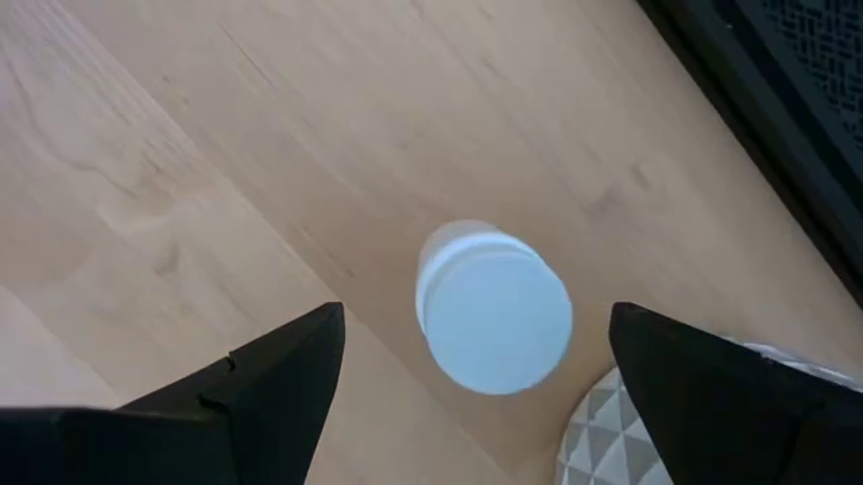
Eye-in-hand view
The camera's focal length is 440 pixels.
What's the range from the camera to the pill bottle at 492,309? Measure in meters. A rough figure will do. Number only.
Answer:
0.10
